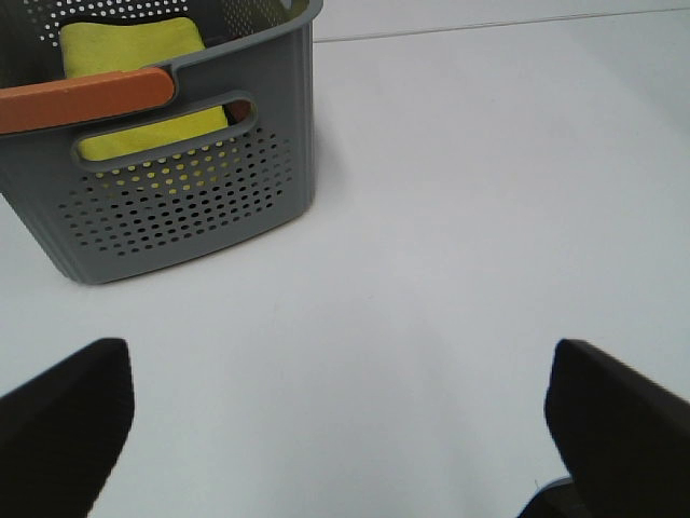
Q: What's the depth of the grey perforated basket @ <195, 206> in this frame? [inches]
A: 15.7
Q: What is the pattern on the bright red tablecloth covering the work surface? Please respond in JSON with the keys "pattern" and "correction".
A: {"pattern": null, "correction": "No red tablecloth is visible; the work surface is plain and white."}
Q: Compare the depth of the point at <139, 215> and the point at <604, 193>. Which is farther?
A: point at <604, 193>
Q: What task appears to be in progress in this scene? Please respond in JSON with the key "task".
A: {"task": "Possibly placing items into or removing items from a container on a table; the gripper holds nothing visible, so the exact task is uncertain"}
Q: Give me the range from the camera to the point at <334, 390>. [inches]
A: 14.7
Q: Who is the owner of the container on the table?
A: The owner of the container cannot be determined from the photo.
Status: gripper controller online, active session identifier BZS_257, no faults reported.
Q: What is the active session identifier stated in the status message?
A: BZS_257
Q: Does the folded yellow towel @ <130, 49> fall at a range of less than 40 inches from the camera? Reply YES or NO.
A: YES.
